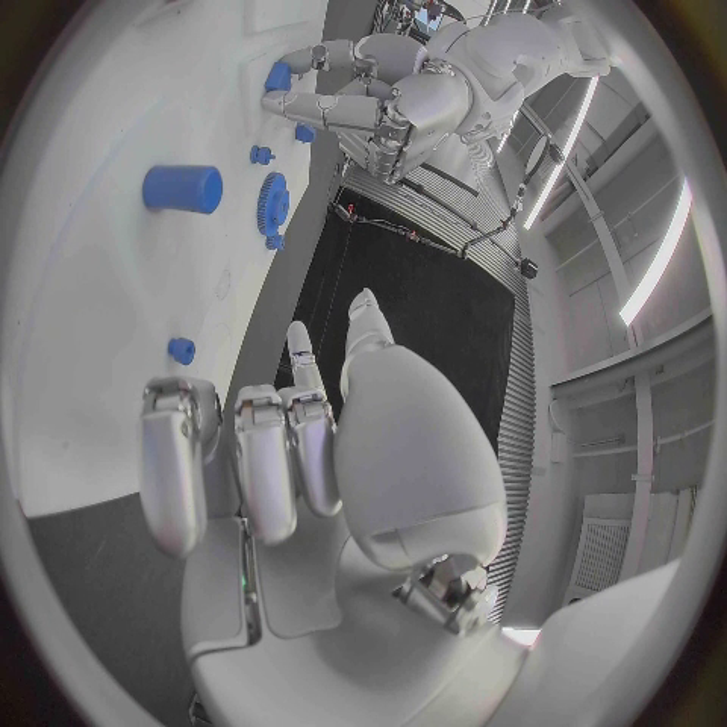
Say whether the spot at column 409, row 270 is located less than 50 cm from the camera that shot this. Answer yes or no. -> No.
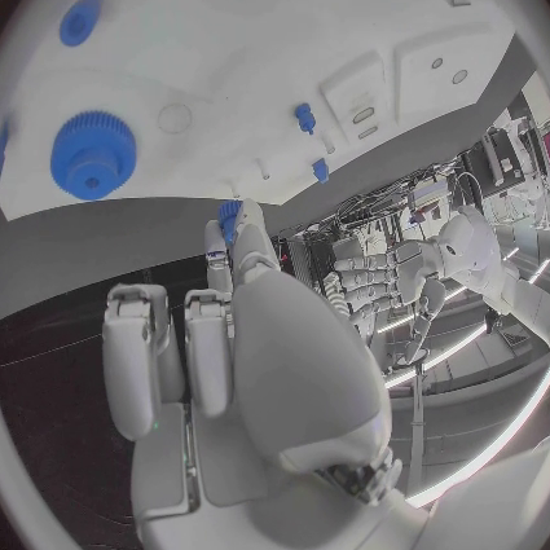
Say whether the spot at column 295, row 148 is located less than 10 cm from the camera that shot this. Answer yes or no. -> No.
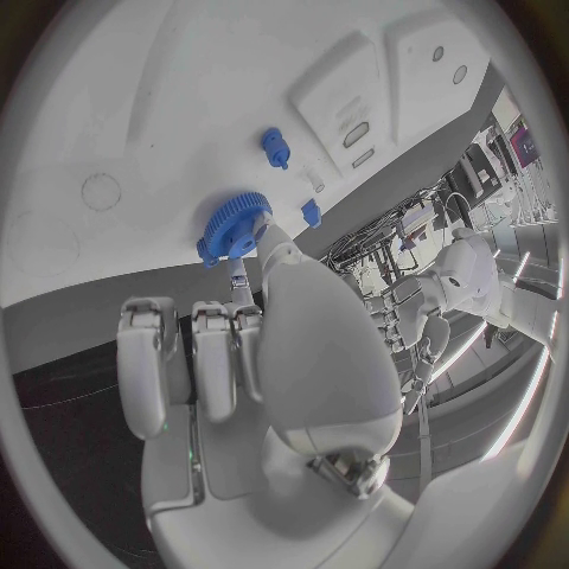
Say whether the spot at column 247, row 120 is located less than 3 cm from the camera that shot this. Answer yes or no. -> No.
